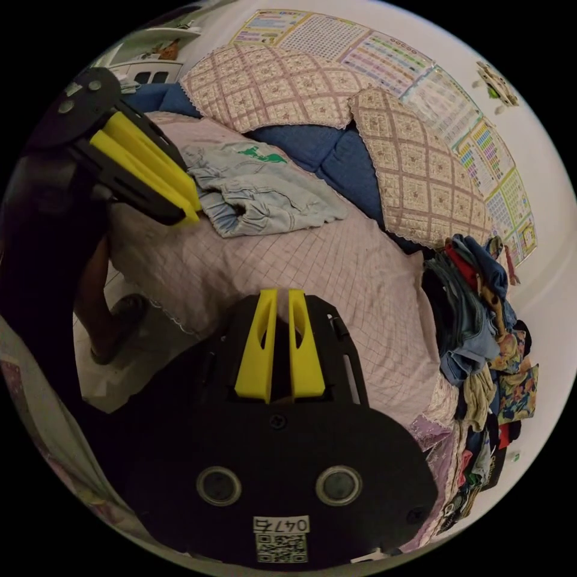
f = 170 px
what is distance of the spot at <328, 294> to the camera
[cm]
26.3 cm
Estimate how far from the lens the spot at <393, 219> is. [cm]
59.6 cm
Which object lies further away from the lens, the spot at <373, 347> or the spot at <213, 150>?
the spot at <213, 150>
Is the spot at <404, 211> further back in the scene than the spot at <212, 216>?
yes
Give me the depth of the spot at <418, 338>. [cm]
36.1 cm
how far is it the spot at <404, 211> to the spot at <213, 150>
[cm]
72.6 cm
